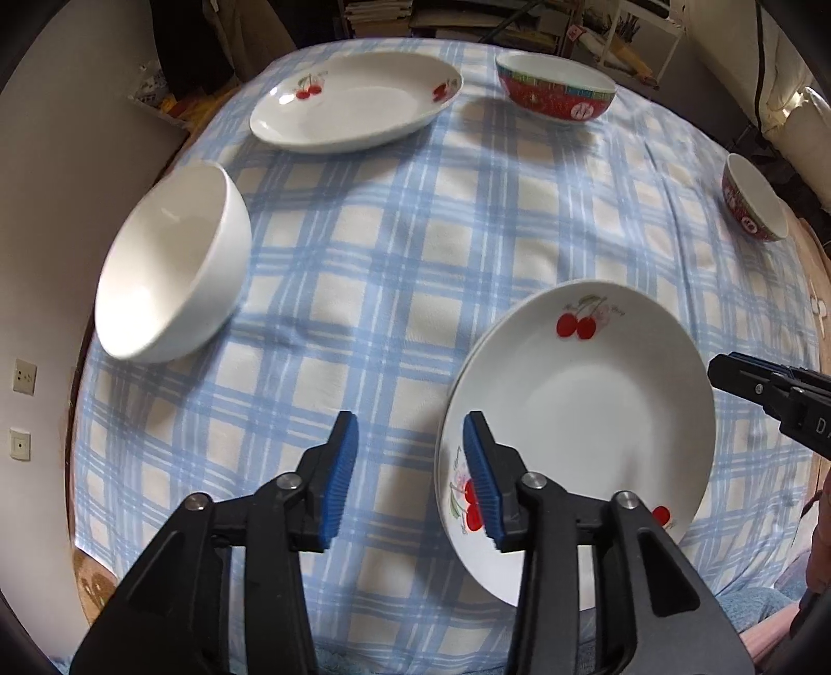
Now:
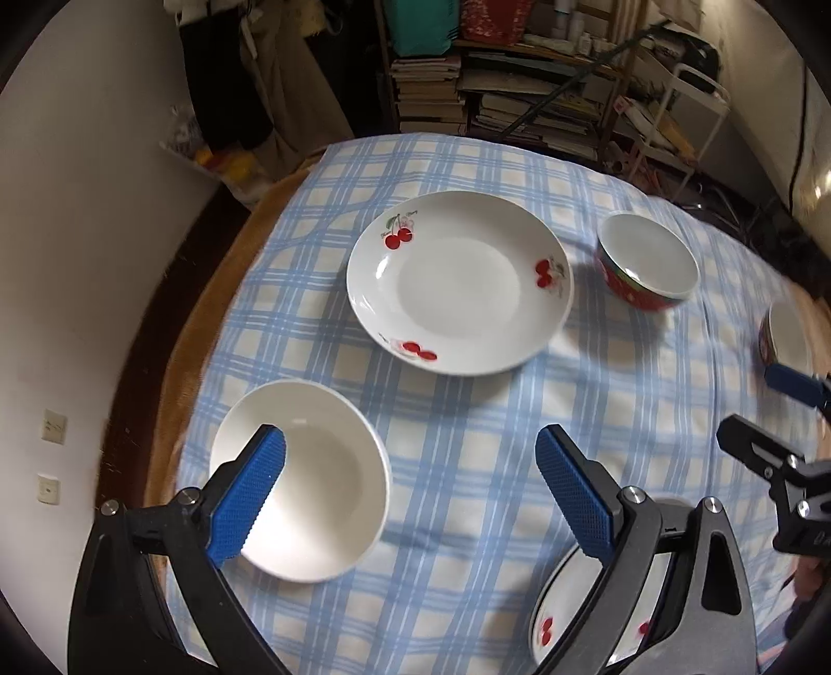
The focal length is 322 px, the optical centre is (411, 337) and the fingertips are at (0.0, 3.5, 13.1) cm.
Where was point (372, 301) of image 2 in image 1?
[272, 122]
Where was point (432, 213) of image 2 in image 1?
[342, 72]
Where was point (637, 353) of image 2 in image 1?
[555, 153]
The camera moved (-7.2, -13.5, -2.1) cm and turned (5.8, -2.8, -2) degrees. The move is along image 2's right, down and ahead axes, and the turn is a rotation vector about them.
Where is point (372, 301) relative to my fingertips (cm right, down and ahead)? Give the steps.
Same point in image 1: (272, 122)
Lens distortion: too large to triangulate
Estimated depth ≈ 26.1 cm
Right of the camera = (x − centre x) × depth ÷ focal length = (372 − 411) × 26.1 ÷ 322 = -3.2 cm
Down from the camera = (y − centre y) × depth ÷ focal length = (301 − 337) × 26.1 ÷ 322 = -2.9 cm
From the fingertips = (right, down, depth) − fingertips = (-3.2, -2.9, 26.1) − (0.0, 3.5, 13.1) = (-3.2, -6.4, 13.0) cm
Is that point where the fingertips would close? no
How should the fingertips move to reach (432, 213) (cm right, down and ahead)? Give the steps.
Same point in image 1: (342, 72)
Lens distortion: too large to triangulate
Estimated depth ≈ 29.9 cm
Right of the camera ≈ 2.1 cm
Down from the camera ≈ -12.3 cm
From the fingertips = (right, down, depth) − fingertips = (2.1, -12.3, 29.9) − (0.0, 3.5, 13.1) = (2.1, -15.8, 16.8) cm
Is that point where the fingertips would close? no
